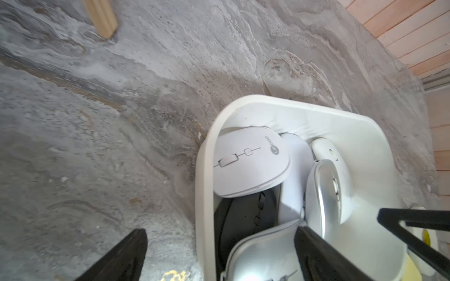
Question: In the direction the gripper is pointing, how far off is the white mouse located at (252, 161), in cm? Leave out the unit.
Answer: 4.8

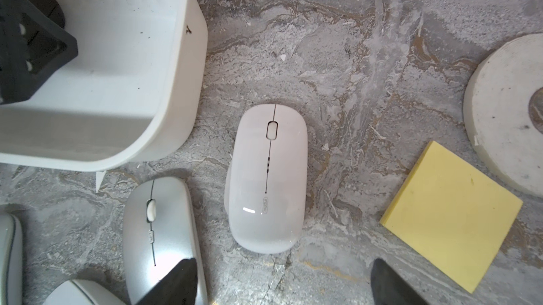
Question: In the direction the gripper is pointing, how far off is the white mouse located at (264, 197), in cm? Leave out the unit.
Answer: 6.5

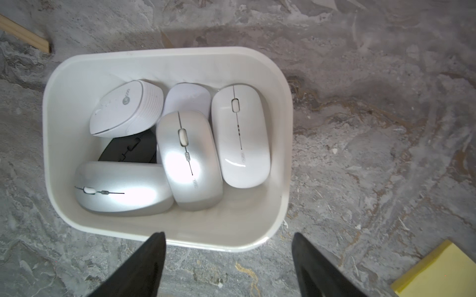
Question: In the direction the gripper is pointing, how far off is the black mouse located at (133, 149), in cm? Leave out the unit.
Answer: 11.7

